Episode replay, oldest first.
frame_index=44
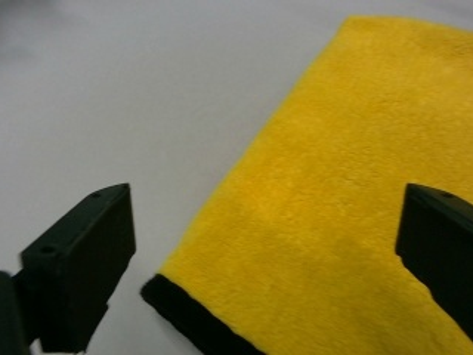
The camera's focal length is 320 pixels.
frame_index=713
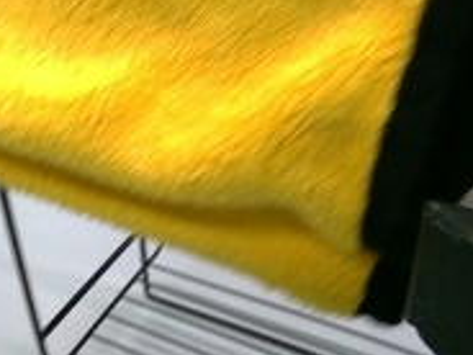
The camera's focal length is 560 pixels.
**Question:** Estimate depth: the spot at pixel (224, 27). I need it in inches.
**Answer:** 5.6

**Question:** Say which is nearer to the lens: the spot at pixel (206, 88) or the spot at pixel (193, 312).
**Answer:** spot at pixel (206, 88)

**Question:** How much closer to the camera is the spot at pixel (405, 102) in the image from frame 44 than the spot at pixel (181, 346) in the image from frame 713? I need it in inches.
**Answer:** 7.7

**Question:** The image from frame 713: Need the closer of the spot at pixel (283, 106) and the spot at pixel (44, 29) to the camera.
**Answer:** spot at pixel (283, 106)

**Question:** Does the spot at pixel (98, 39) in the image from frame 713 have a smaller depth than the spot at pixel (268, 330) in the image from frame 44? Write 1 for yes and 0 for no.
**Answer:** 0

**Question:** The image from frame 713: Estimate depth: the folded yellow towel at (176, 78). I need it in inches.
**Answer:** 5.8

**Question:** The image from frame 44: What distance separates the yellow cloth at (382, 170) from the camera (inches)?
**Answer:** 5.8

